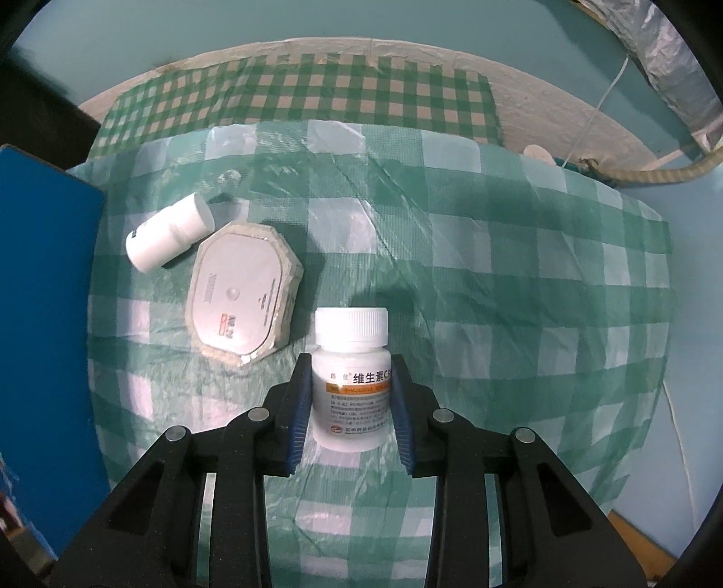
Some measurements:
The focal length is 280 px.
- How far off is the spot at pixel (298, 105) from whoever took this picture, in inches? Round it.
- That's 19 inches.
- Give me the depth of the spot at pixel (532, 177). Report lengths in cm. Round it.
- Estimated at 14 centimetres.
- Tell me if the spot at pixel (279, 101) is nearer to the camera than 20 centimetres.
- Nope
